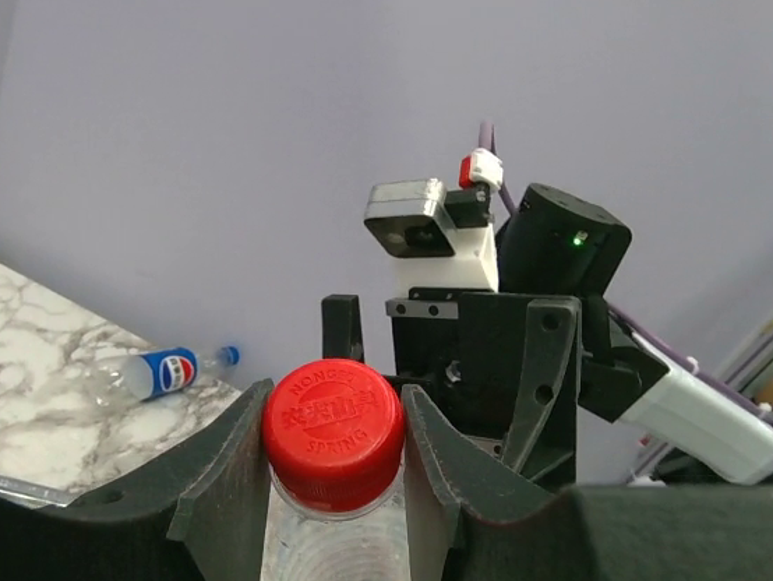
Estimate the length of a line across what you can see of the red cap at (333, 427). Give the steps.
True size ≈ 3.4 cm
Edges: (333, 359), (333, 511)
Apparent size = 511 - 359 = 152 px
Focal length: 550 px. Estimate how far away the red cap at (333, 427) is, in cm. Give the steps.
Distance from the camera = focal length · true size / apparent size = 550 · 3.4 / 152 = 12.3 cm
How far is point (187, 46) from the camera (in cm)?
66.7
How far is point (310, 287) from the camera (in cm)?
77.8
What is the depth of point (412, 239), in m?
0.283
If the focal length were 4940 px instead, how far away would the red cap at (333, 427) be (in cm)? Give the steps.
Distance from the camera = focal length · true size / apparent size = 4940 · 3.4 / 152 = 110.5 cm
